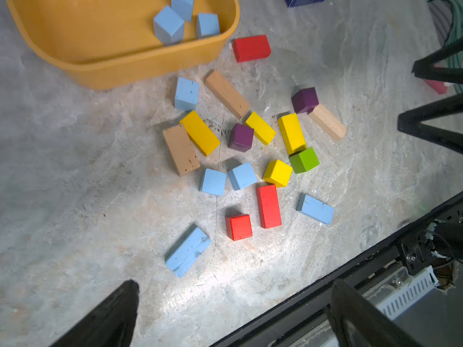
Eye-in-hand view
**If a pan meant to centre the glossy yellow plastic tub at pixel x=93, y=38 went the right way but far too far, which edge of the view would the glossy yellow plastic tub at pixel x=93, y=38 drift toward, left or right? Return JSON.**
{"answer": "right"}

**Which way should the camera turn, left or right, for the glossy yellow plastic tub at pixel x=93, y=38 to leave the frame before whatever is at the centre of the current view does? Return JSON.**
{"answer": "right"}

